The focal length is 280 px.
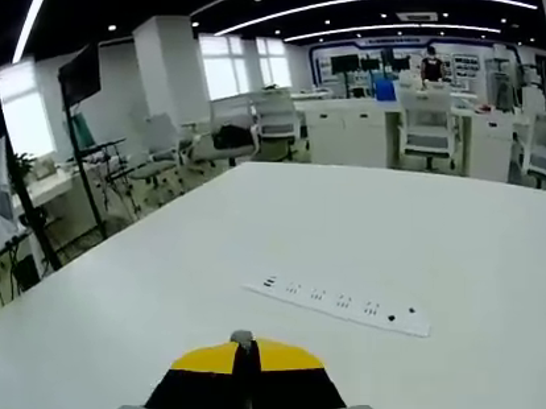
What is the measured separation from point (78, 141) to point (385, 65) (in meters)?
5.694

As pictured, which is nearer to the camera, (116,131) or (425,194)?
(425,194)

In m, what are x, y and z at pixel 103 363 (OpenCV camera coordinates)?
(-0.235, 0.227, 0.296)

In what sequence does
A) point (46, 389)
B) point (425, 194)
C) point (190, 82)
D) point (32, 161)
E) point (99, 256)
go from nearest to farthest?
point (46, 389)
point (99, 256)
point (425, 194)
point (32, 161)
point (190, 82)

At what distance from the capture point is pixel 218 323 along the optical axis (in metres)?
0.368

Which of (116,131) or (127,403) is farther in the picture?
(116,131)

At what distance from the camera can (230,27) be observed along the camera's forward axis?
196.98 inches

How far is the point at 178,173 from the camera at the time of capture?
386.4 centimetres

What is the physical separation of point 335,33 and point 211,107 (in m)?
4.895

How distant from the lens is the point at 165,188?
3.463m

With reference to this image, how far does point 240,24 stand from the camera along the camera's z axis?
4900 millimetres

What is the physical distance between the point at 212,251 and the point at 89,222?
9.785 feet

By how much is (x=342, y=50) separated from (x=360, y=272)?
272.20 inches

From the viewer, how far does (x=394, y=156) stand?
260.6cm

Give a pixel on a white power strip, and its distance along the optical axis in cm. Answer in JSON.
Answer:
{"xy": [335, 300], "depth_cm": 38.5}

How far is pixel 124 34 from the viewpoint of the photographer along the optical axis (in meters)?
3.858

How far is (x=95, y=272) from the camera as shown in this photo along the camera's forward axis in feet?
1.699

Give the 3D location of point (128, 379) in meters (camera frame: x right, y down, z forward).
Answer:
(-0.182, 0.229, 0.275)
